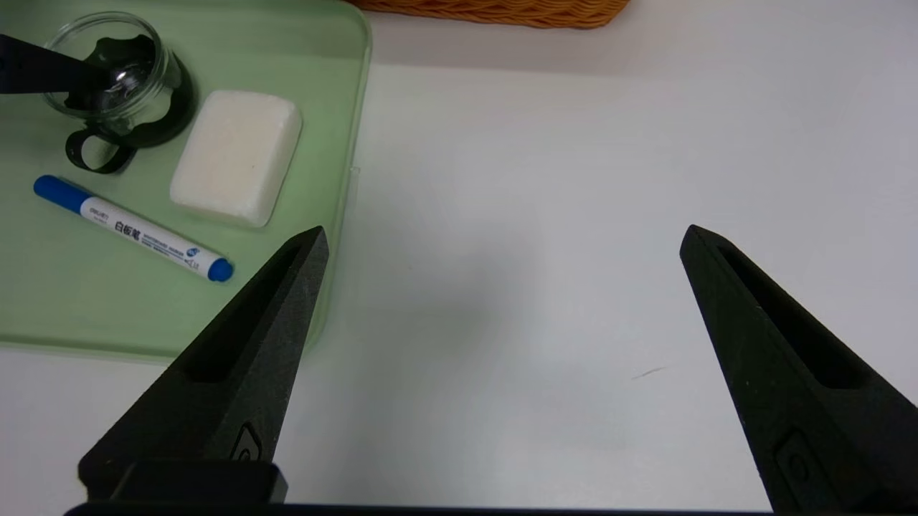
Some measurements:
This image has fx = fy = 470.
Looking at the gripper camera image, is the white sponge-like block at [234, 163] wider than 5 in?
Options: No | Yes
No
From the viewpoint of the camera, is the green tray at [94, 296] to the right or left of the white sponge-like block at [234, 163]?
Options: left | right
left
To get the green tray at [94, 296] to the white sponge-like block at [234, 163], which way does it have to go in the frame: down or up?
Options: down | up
up
